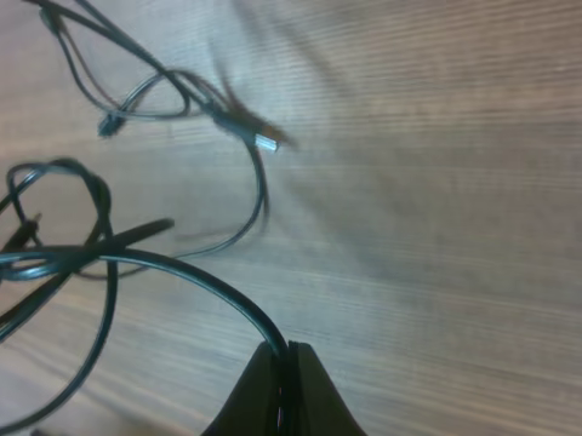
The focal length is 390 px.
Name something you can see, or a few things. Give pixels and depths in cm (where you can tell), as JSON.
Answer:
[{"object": "silvery plug", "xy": [268, 141], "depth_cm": 22.7}, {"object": "cord", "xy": [147, 259]}]

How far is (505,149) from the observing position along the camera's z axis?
0.564ft

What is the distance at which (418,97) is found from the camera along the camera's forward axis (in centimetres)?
18.3

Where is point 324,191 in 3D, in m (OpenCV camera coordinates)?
(0.018, -0.014, 0.218)

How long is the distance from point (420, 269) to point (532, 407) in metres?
0.09

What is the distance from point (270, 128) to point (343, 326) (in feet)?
0.41

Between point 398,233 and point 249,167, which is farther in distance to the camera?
point 249,167

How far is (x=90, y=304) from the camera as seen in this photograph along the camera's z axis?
36.0cm

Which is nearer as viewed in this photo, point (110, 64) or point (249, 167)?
point (249, 167)

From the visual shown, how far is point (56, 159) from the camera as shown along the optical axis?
12.93 inches

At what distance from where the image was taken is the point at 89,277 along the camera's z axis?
350mm

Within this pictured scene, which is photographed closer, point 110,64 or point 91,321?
point 110,64

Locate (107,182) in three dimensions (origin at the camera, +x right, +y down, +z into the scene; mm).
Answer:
(-143, -28, 304)

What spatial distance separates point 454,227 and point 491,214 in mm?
17

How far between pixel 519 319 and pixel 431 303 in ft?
0.13

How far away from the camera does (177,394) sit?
13.07 inches

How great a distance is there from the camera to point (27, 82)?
1.053ft

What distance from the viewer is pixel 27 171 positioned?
0.35m
